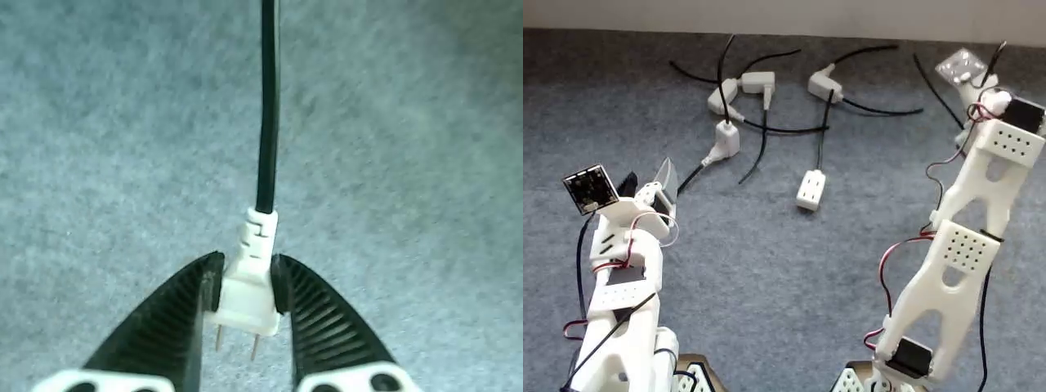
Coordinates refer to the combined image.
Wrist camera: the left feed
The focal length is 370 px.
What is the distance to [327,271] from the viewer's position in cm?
23.4

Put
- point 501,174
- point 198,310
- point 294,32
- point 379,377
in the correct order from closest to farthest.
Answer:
point 379,377, point 198,310, point 294,32, point 501,174

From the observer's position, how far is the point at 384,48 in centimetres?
21.2

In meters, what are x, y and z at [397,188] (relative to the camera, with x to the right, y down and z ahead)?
(0.082, -0.005, 0.239)

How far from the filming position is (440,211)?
25.7cm

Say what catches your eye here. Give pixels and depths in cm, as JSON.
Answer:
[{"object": "two-prong plug", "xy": [245, 304], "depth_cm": 11.4}]

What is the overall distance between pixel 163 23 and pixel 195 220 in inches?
3.79

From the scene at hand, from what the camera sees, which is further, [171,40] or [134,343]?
[171,40]

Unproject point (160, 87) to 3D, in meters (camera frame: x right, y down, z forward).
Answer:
(-0.053, -0.052, 0.175)

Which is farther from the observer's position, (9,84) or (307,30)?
(307,30)

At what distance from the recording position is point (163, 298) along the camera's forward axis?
98mm

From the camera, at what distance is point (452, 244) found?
0.880ft

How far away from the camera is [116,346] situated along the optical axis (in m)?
0.08

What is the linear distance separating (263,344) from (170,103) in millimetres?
151

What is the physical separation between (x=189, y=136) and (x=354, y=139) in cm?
9.7

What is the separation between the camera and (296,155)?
0.682 feet

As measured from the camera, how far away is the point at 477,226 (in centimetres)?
27.4

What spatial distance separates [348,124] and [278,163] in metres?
0.05
